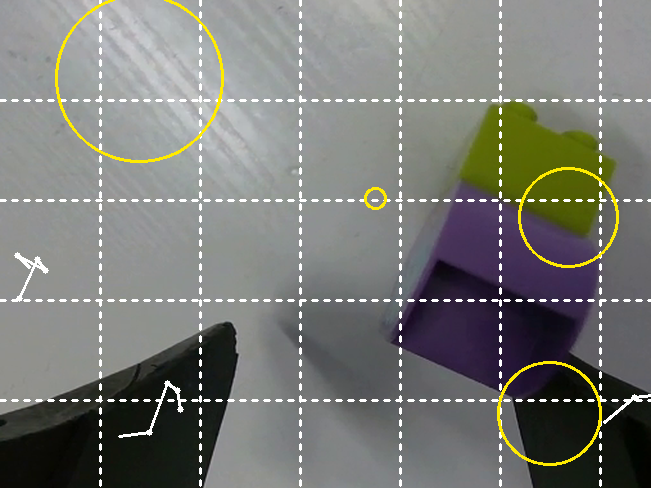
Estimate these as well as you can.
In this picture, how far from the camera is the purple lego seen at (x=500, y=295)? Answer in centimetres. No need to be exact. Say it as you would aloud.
eleven centimetres

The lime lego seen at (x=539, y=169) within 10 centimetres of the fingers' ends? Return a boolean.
true

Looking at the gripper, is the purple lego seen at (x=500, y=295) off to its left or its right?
right

